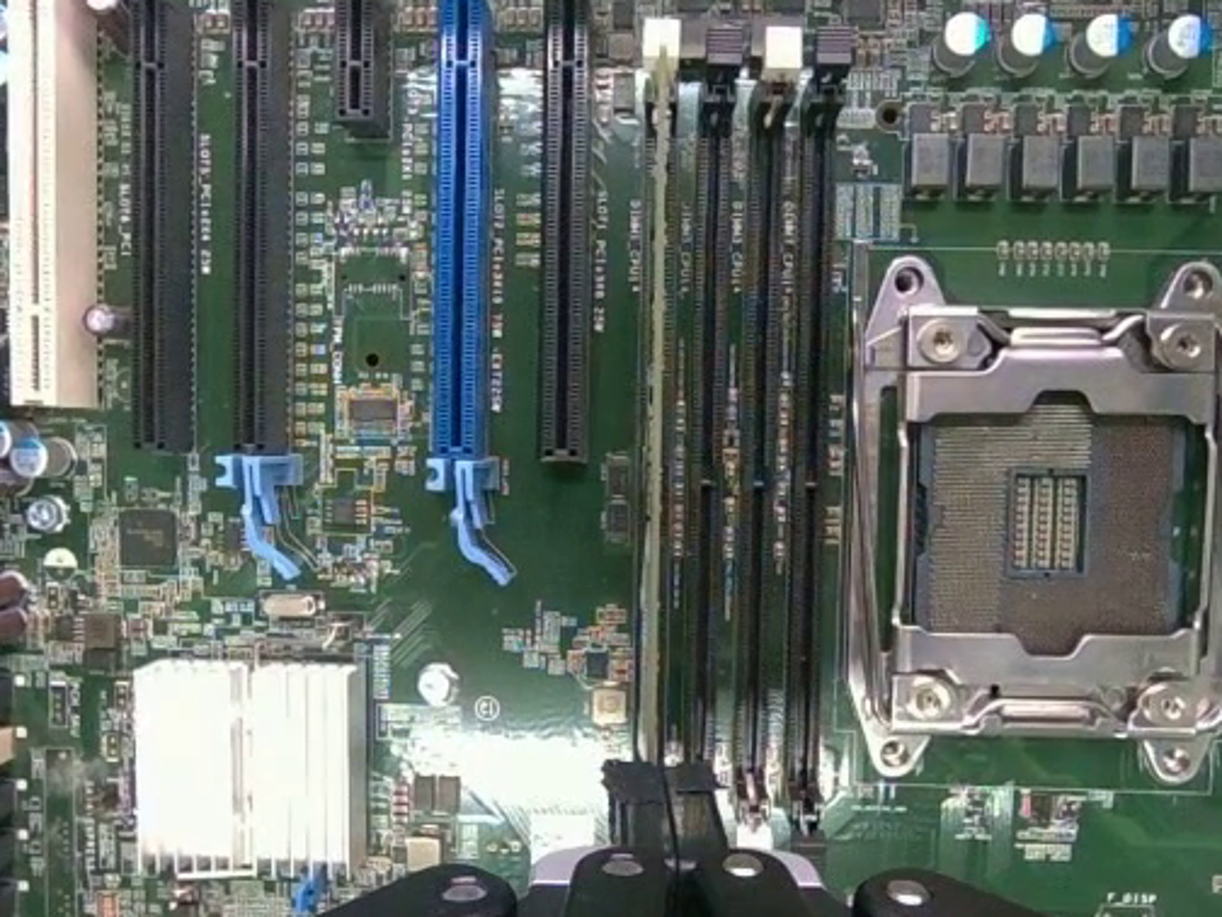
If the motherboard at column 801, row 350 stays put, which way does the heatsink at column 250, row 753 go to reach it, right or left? right
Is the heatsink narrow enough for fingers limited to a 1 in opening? no
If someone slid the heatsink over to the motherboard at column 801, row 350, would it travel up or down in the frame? up
